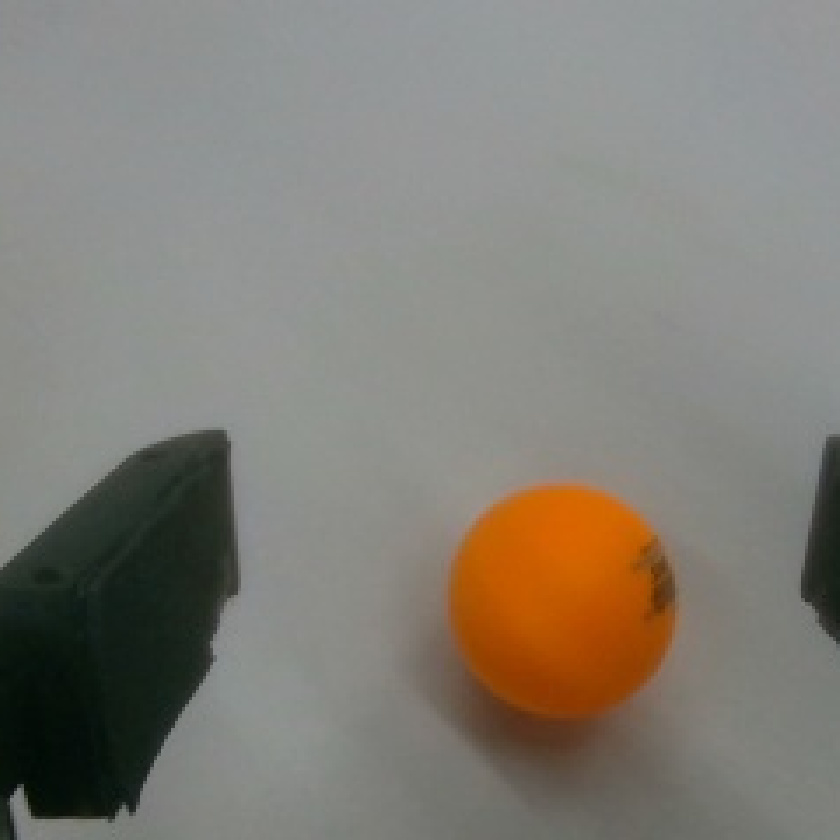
(1) Determine whether the orange ball at [561, 572] is narrower than 7cm. Answer in JSON.
Solution: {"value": true}
(2) Camera-to-orange ball at [561, 572] range? I need it in cm. Answer in JSON.
Solution: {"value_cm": 12.5}
